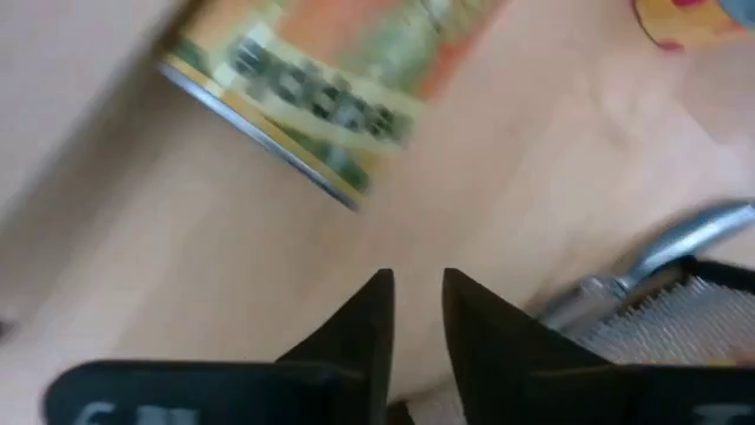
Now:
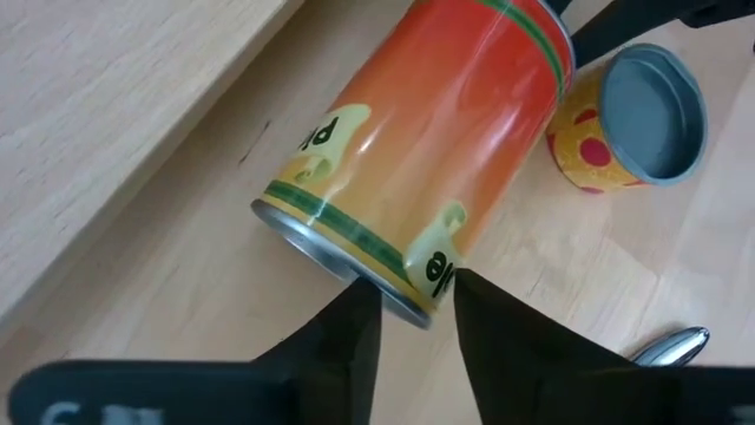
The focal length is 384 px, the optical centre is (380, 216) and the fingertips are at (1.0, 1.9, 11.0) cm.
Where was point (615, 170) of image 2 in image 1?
[707, 12]
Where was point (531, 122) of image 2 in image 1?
out of view
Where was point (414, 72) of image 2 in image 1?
out of view
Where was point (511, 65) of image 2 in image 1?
out of view
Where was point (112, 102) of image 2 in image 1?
out of view
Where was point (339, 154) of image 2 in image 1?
out of view
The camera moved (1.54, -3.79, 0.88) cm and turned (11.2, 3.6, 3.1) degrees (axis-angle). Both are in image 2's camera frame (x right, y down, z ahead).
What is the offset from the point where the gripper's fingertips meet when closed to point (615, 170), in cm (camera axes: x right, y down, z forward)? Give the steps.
In image 1: (707, 12)
Lens distortion: small
With the camera's turn undone = (707, 12) rotated by (-11.2, -3.6, -3.1) degrees = (636, 93)
Parallax in y = 93 - 170 = -77 px
Pixels from centre = 93 - 216 = -123 px
Depth = (focal length × move down - pixels from centre × move ahead) / parallax = (384 × (-3.79) - (-123) × 0.88) / (-77) = (-1455.36 - (-108.24)) / (-77) = -1347.12 / (-77) = 17.5 cm
Right of the camera = (x - centre x) × depth / focal length = (615 - 380) × 17.5 / 384 = 10.7 cm
Down from the camera = (y - centre y) × depth / focal length = (170 - 216) × 17.5 / 384 = -2.1 cm
From the fingertips = (right, down, depth) - fingertips = (10.7, -2.1, 17.5) - (1.0, 1.9, 11.0) = (9.7, -4.0, 6.5) cm
Between the fingers? no
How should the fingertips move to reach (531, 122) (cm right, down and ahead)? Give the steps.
In image 1: out of view, so can't triangulate
Depth ≈ 11.4 cm
Right of the camera = (x - centre x) × depth / focal length = (531 - 380) × 11.4 / 384 = 4.5 cm
Down from the camera = (y - centre y) × depth / focal length = (122 - 216) × 11.4 / 384 = -2.8 cm
From the fingertips = (right, down, depth) - fingertips = (4.5, -2.8, 11.4) - (1.0, 1.9, 11.0) = (3.5, -4.7, 0.4) cm
Between the fingers? no
